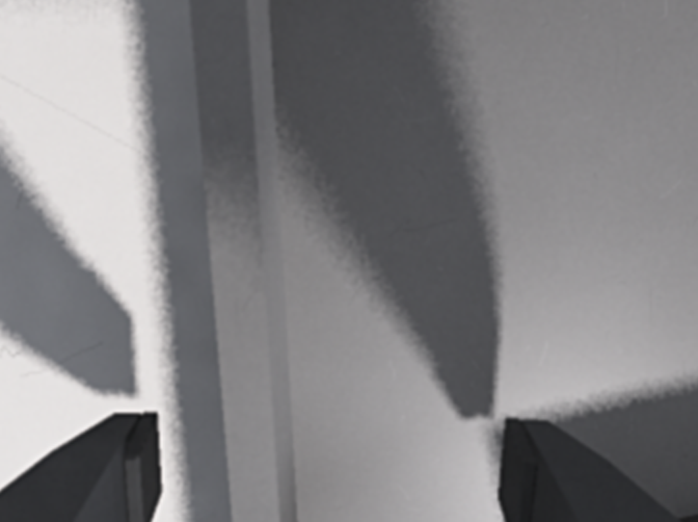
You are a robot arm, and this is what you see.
Does the hand's line of travel pass pixel (201, 195) at a distance of 20 millimetres or less? (yes/no)
Answer: No.
Does the hand's line of travel pass pixel (654, 235) at a distance of 30 millimetres or less? (yes/no)
Answer: No.
how far do I still have to push forward to be even with pixel (201, 195)
[mm] Just the number.
Answer: 15
